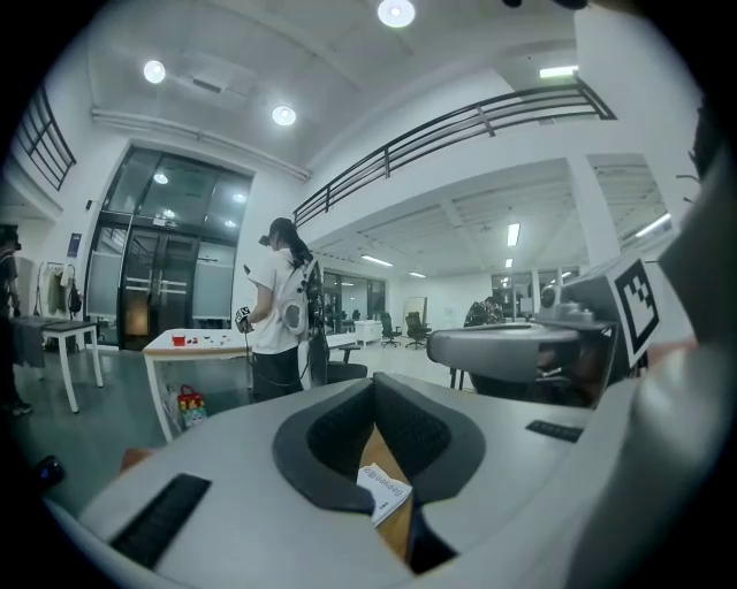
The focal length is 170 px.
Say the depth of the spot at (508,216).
87.7 in

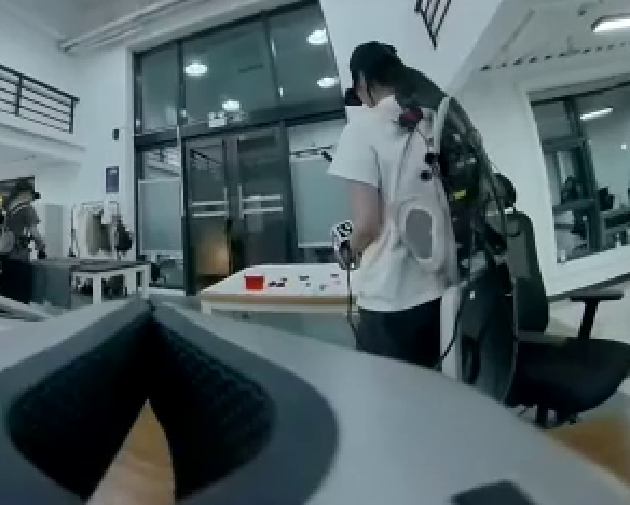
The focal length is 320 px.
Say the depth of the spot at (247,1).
141.4 in

